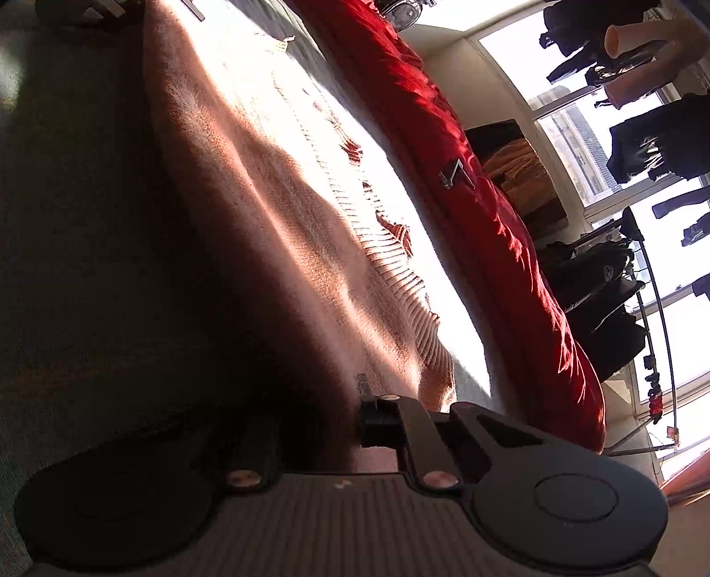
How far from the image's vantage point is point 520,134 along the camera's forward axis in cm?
146.8

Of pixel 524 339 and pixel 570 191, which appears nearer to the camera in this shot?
pixel 524 339

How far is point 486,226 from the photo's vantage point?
0.613 meters

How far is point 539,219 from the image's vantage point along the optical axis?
1513 mm

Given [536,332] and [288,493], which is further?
[536,332]

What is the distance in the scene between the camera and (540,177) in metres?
1.434

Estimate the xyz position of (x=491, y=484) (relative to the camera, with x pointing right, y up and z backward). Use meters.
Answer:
(0.026, -0.037, -0.052)

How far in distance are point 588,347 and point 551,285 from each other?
21.73 inches

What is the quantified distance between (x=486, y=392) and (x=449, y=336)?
0.135 m

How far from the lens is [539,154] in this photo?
1.905 meters

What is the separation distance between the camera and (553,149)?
1864 millimetres

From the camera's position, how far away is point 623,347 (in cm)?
144.3

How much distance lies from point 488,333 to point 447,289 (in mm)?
175

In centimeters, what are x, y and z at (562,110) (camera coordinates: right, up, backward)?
(146.6, 126.5, -177.8)

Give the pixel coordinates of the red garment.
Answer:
(488, 199)

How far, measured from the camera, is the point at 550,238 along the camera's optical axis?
1.700 metres

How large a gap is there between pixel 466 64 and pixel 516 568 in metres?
2.699
